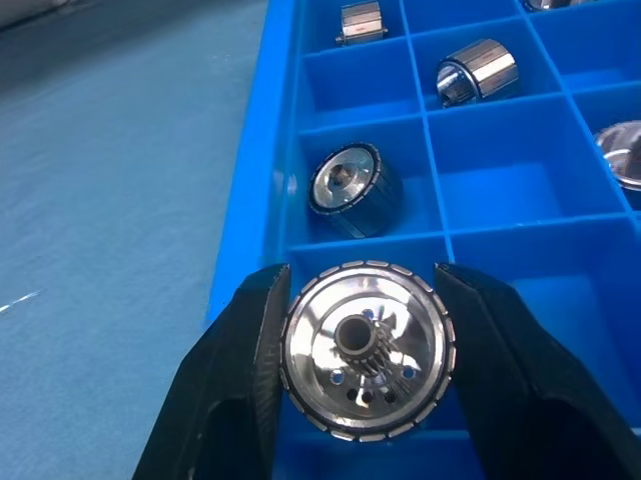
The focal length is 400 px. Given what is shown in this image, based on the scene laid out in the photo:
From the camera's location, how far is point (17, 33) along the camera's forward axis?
40.7 cm

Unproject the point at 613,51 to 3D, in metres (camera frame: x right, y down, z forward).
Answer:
(0.133, -0.087, 0.178)

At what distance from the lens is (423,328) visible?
8.7 centimetres

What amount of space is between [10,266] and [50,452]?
117 millimetres

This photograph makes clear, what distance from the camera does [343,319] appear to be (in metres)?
0.088

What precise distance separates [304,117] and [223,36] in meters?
0.178

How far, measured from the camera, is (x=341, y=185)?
15.4 cm

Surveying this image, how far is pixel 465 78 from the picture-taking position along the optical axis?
0.166 metres

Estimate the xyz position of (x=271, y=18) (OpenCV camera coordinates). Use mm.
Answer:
(-25, -111, 193)

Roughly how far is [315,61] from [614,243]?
0.471 feet

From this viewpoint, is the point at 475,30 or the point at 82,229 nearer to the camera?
the point at 475,30

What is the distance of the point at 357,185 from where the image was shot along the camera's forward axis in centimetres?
15.0

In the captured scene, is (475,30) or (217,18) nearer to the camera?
(475,30)

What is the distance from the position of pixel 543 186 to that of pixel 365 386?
120mm

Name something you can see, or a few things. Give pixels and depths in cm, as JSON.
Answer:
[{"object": "roller", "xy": [366, 349], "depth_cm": 8.3}]

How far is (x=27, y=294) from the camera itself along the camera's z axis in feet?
0.673

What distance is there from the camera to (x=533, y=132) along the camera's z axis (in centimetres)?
15.2

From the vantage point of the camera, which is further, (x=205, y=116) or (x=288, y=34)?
(x=205, y=116)
